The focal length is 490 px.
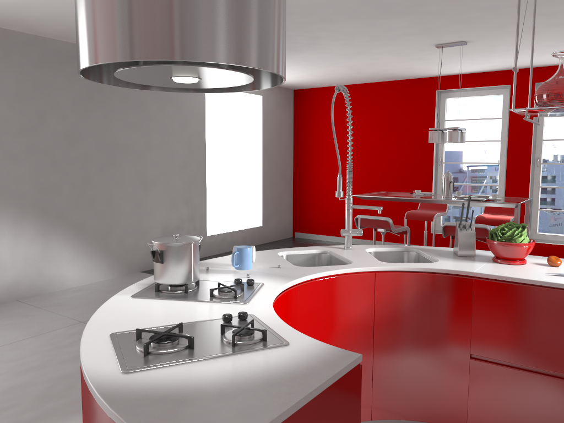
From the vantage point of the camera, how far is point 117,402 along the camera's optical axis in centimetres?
105

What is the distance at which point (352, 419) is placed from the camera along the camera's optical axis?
129 cm

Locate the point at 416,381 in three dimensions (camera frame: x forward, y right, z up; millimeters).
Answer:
(2429, 670, -848)

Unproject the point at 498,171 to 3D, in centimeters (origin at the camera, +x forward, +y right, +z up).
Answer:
(684, 304, 57)

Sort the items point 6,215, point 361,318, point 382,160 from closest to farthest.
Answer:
point 361,318, point 6,215, point 382,160

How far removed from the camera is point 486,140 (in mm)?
6899

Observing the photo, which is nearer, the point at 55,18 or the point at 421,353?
the point at 421,353

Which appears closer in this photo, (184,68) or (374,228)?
(184,68)

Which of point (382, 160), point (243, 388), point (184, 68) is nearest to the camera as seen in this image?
point (243, 388)

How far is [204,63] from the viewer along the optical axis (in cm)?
144

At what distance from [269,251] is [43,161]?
10.8 ft

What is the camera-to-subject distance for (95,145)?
214 inches

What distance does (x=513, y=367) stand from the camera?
222cm

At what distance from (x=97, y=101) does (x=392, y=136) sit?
14.2ft

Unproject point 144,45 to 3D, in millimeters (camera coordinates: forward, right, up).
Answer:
(1254, -354, 425)

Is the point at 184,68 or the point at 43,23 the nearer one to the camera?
the point at 184,68

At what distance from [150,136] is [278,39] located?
4.89m

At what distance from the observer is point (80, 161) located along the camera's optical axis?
529 cm

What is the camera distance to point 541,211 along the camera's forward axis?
6577 millimetres

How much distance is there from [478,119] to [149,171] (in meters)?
4.59

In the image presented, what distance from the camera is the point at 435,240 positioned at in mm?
7313

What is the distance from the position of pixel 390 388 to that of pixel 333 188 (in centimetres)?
594

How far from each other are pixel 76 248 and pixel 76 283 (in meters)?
0.39
